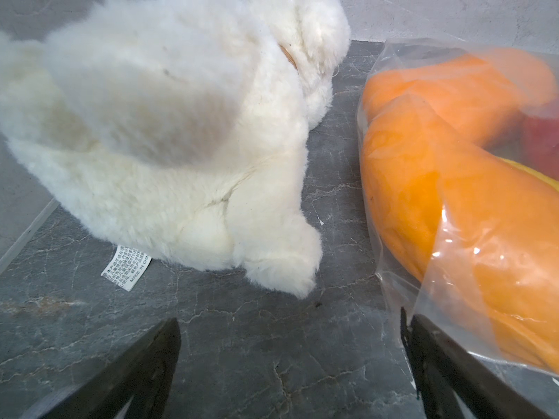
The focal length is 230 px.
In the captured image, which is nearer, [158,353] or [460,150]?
[158,353]

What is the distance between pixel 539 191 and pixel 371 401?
0.127 m

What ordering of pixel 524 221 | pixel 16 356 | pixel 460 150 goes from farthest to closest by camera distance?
pixel 16 356 > pixel 460 150 > pixel 524 221

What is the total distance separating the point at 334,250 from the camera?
0.544ft

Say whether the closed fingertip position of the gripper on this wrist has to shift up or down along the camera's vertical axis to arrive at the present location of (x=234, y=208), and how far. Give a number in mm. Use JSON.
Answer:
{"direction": "up", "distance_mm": 48}

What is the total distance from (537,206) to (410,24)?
35.9cm

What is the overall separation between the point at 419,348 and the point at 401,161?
0.086m

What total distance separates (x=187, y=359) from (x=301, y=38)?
0.688 feet

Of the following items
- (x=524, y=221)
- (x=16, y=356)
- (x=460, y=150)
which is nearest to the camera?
(x=524, y=221)

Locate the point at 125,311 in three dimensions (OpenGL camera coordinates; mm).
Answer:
(-96, -59, -155)

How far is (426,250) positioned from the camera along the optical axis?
114 mm

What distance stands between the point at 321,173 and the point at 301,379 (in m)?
0.139

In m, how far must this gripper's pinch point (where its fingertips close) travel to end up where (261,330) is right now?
0.053

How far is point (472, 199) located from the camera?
108 mm

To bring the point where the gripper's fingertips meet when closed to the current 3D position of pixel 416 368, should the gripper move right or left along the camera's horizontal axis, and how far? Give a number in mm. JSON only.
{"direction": "right", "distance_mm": 48}

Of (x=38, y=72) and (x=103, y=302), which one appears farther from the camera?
(x=103, y=302)

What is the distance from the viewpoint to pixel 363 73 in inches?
11.27

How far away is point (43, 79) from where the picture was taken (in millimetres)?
79

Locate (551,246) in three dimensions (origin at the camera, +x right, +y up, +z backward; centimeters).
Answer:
(11.6, -1.5, -9.4)

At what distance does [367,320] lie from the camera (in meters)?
0.141

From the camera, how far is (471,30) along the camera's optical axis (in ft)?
1.051

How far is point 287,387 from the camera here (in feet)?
0.419

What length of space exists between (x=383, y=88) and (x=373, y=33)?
271mm

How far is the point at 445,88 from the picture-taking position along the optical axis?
0.154 meters

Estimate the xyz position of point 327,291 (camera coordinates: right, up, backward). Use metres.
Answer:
(0.031, -0.050, -0.152)

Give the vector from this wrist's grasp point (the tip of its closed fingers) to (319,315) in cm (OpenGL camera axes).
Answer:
(1.9, -1.4, -4.8)

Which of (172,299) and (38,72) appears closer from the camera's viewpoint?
(38,72)
